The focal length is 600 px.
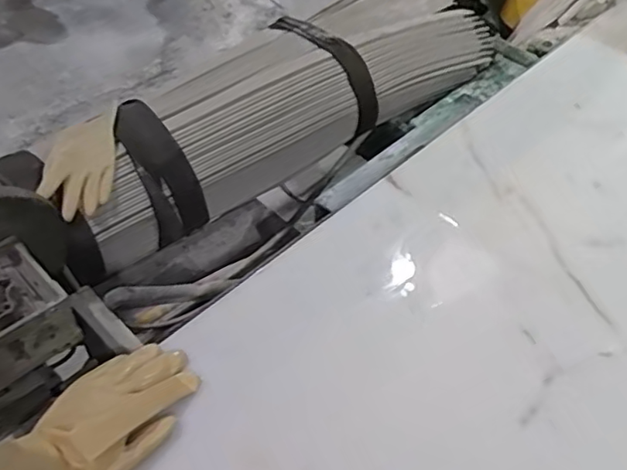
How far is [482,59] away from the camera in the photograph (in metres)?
1.20

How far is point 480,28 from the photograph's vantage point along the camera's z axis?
1218 mm

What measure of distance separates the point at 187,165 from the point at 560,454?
66.2 centimetres

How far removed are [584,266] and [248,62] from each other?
2.186 ft

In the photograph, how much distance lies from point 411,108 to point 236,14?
57.10 inches

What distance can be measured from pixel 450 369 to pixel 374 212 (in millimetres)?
240

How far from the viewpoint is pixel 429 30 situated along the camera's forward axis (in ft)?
3.79

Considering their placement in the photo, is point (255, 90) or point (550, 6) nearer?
point (255, 90)

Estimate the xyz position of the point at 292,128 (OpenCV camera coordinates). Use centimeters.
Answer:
(-3.7, -18.5, 104.5)

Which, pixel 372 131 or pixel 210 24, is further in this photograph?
pixel 210 24

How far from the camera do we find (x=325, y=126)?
1066 mm

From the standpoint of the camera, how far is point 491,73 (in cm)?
119.1

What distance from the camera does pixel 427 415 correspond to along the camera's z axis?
2.131 feet

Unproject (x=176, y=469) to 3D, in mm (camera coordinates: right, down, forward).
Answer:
(-137, 235, 600)

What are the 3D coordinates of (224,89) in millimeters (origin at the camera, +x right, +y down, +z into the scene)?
(-157, -256, 1054)

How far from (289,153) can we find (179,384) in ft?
1.72

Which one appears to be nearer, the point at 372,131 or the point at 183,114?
the point at 183,114

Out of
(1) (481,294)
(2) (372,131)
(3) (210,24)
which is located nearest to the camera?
(1) (481,294)

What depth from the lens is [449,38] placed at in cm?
117.5

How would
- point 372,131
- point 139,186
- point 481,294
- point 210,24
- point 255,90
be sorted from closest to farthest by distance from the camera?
point 481,294
point 139,186
point 255,90
point 372,131
point 210,24

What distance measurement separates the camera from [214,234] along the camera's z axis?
1.26 m

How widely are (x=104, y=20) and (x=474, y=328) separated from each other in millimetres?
2160

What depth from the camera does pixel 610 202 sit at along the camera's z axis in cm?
87.8
